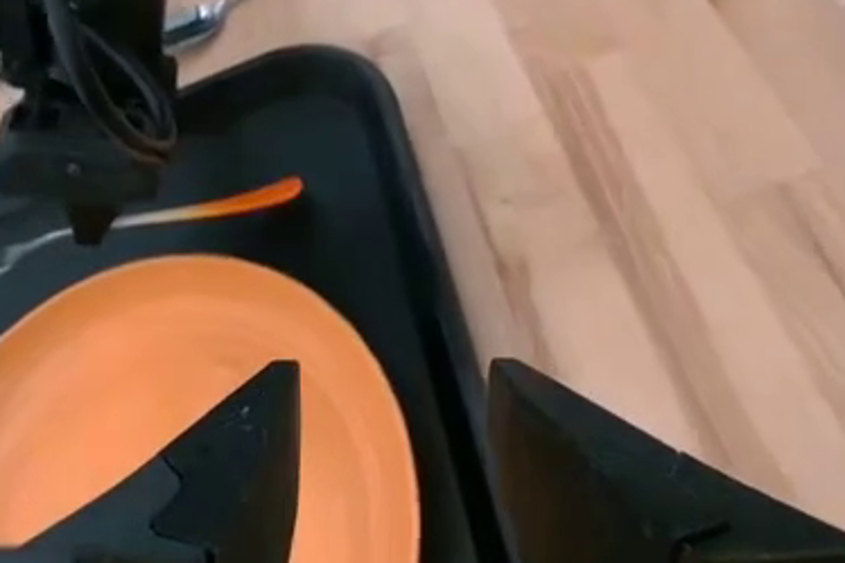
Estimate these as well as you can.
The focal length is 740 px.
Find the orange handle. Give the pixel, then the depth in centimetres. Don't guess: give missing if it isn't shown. (236, 202), 38 centimetres
